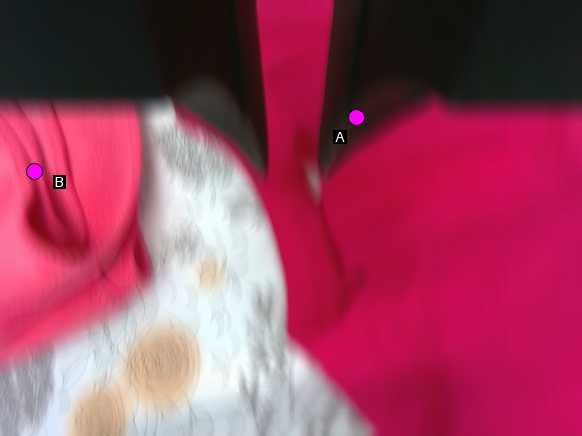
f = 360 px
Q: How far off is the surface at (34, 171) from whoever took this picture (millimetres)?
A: 178 mm
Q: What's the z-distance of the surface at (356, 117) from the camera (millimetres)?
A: 86 mm
